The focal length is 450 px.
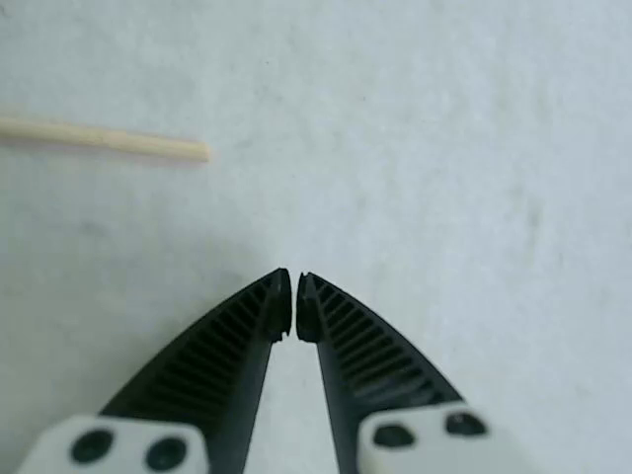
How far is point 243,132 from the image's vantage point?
17.7cm

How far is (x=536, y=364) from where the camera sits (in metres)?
0.244

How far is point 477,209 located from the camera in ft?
0.728

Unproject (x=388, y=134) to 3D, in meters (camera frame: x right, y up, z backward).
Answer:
(0.035, 0.043, -0.201)

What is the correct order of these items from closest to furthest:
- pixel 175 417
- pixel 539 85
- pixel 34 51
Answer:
pixel 175 417 → pixel 34 51 → pixel 539 85

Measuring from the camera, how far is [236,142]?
176 mm

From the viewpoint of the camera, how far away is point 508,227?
9.04 inches

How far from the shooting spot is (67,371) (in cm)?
16.0

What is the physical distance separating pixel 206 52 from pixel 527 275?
0.190 metres

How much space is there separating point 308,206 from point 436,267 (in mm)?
72

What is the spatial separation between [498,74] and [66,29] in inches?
7.34

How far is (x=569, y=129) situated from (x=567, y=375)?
136mm

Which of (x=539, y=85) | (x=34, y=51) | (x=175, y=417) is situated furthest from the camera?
(x=539, y=85)

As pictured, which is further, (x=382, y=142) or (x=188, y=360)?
(x=382, y=142)

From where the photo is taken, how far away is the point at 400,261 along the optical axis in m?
0.208

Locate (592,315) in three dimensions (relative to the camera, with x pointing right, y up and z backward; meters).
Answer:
(0.161, -0.048, -0.256)

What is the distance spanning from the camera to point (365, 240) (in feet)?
0.657

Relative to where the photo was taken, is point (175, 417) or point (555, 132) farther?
point (555, 132)

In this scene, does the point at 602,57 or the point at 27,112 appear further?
the point at 602,57

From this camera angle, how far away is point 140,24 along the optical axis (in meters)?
0.162

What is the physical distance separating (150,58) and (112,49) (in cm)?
1.3

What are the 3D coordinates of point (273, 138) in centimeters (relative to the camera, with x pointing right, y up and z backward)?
(-1.5, 3.7, -18.1)

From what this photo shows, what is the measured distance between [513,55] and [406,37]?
60mm
